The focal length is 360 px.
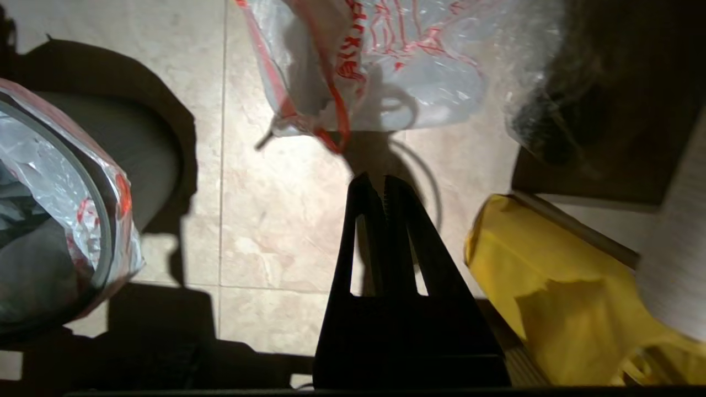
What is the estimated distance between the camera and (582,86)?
0.55 m

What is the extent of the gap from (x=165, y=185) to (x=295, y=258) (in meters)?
0.26

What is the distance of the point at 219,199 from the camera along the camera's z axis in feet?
2.03

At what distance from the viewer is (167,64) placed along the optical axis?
1.778 feet

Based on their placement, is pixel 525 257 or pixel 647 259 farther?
pixel 525 257

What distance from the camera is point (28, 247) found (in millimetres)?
394

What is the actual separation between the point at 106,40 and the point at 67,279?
0.36m

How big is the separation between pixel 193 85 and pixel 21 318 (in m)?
0.37

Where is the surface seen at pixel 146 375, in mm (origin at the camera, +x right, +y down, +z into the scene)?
(-347, 292, 589)

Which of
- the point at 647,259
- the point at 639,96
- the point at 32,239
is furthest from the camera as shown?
the point at 639,96

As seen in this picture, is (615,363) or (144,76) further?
(144,76)

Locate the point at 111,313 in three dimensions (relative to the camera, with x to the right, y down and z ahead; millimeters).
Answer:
(-458, 213, 666)

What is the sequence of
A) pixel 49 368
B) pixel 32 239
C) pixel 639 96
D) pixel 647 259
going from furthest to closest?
1. pixel 49 368
2. pixel 639 96
3. pixel 32 239
4. pixel 647 259

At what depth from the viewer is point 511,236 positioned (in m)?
0.58

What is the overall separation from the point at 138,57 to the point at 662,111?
78.7cm

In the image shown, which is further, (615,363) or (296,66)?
(296,66)

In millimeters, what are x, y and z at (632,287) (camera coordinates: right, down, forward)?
(299, 93, 379)

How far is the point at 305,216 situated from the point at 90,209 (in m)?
0.35

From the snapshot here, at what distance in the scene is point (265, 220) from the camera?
0.64 m

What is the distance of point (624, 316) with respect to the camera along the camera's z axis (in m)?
0.37

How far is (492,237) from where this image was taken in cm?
62.5

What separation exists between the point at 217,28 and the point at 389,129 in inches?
11.94

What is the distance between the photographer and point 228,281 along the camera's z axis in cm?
66.9
